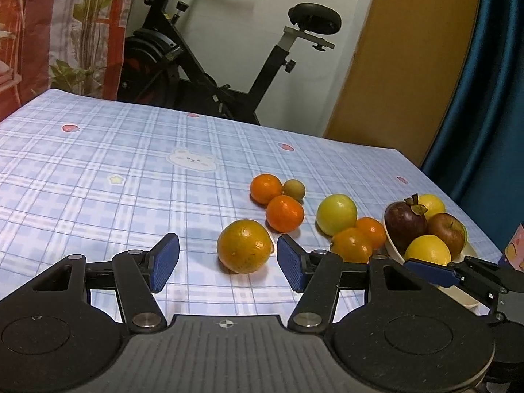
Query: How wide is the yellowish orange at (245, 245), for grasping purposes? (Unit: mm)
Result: Approx. 43 millimeters.
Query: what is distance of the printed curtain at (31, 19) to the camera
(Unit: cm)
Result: Approx. 54.9 centimeters.
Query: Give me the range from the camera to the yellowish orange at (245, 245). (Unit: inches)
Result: Approx. 7.7 inches.
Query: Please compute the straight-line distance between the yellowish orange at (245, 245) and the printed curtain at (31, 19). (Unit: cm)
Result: Approx. 85.2 centimeters.
